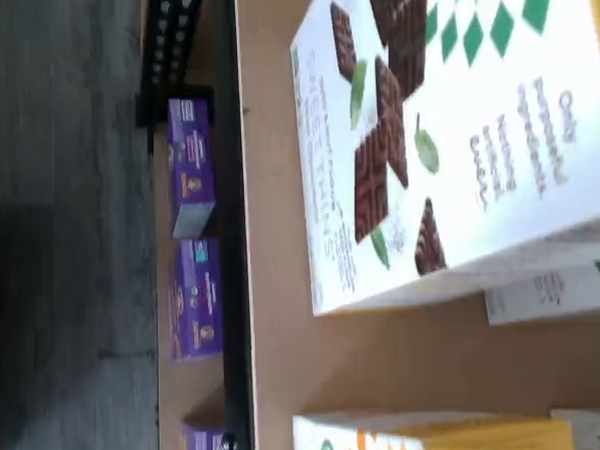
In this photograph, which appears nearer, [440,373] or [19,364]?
[440,373]

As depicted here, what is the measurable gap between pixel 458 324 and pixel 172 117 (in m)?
0.555

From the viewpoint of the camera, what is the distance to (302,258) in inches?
11.79

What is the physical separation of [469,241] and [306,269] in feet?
0.478

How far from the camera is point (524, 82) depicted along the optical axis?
0.136 meters

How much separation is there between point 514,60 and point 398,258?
7.8cm

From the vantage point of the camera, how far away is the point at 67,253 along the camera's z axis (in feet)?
3.181

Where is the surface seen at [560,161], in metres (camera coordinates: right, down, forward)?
(0.053, -0.013, 0.126)

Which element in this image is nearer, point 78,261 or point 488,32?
point 488,32

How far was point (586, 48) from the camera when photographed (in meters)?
0.119

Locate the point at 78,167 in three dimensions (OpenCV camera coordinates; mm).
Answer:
(-358, -93, 1007)

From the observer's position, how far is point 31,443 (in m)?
0.890

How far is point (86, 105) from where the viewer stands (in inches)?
40.84

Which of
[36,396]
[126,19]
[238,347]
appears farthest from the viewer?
[126,19]

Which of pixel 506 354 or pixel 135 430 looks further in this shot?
pixel 135 430

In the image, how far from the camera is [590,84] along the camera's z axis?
0.118 m

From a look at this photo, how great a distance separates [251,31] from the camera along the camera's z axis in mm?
322

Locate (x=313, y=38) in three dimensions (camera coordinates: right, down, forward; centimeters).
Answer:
(0.6, -8.6, 28.4)

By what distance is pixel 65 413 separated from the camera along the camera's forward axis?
35.89 inches

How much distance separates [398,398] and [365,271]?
3.82 inches

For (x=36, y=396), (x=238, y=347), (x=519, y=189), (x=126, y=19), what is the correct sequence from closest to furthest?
(x=519, y=189) → (x=238, y=347) → (x=36, y=396) → (x=126, y=19)

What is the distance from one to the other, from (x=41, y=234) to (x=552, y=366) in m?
0.838

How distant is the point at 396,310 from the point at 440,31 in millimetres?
164
